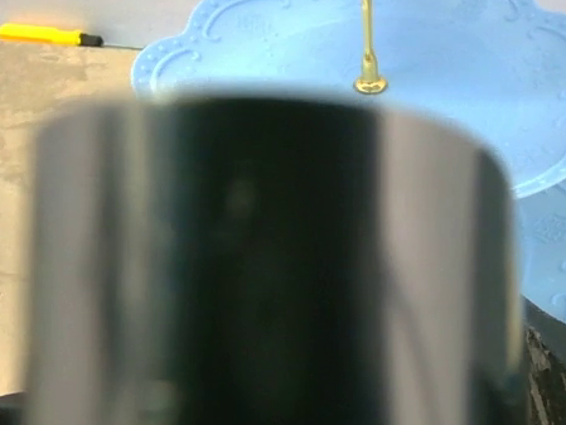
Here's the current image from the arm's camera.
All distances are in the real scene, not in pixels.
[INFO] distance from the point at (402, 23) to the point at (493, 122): 0.084 m
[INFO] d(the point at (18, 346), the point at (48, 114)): 0.200 m
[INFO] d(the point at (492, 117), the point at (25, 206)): 0.291 m
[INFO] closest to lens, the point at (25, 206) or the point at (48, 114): the point at (25, 206)
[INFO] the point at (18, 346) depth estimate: 0.300 m
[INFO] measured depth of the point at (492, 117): 0.217 m
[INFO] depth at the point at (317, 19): 0.280 m
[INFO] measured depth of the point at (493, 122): 0.215 m
